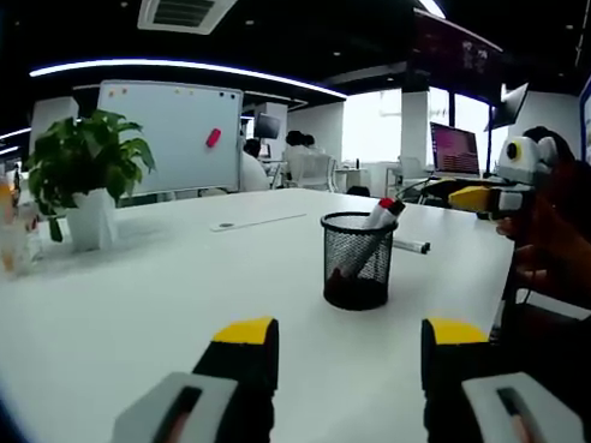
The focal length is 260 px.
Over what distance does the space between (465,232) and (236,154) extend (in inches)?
52.46

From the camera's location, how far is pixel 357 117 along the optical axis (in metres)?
5.475

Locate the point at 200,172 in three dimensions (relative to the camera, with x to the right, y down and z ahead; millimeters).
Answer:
(-564, -275, 1387)

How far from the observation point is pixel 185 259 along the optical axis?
430mm

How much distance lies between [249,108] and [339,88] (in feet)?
7.619

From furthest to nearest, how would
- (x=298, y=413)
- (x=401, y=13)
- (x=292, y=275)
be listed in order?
(x=401, y=13), (x=292, y=275), (x=298, y=413)

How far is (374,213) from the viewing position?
0.875 feet

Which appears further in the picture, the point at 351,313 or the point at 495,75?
the point at 495,75

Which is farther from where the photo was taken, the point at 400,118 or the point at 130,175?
the point at 400,118

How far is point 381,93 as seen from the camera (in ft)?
16.374

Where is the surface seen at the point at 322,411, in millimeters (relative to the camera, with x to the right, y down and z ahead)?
(12, 137, 145)

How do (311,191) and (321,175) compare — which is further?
(321,175)

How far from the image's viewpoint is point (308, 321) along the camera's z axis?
26.1 centimetres

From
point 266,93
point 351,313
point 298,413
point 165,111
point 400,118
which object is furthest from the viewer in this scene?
point 266,93

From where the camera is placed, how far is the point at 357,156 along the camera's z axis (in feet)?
18.490

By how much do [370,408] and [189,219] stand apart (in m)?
0.712

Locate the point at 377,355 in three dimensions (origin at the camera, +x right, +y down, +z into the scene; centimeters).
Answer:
(6.9, 12.3, 19.7)

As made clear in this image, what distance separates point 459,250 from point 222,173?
1.354 metres

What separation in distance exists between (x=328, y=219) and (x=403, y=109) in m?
5.307

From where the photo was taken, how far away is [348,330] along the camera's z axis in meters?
0.240

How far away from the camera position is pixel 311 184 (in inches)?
123.97

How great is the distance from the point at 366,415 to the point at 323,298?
0.177 m

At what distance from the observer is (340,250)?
263mm
